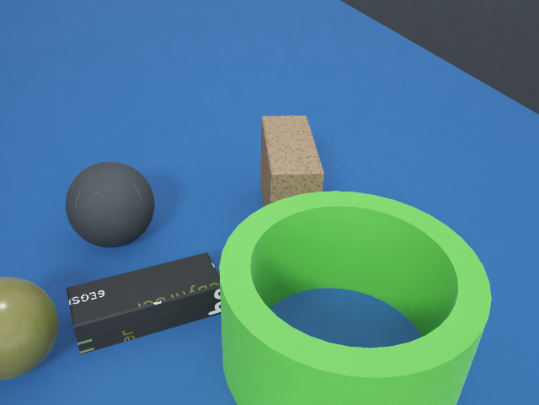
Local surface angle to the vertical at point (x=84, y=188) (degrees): 53
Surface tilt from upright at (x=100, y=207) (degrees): 30
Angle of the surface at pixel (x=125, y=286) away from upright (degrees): 90
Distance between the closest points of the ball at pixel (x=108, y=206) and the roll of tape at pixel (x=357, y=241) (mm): 60
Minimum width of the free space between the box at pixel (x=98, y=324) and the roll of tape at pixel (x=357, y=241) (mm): 4
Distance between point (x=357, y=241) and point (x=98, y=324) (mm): 115
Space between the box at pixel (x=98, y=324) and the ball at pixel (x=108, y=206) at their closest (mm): 26
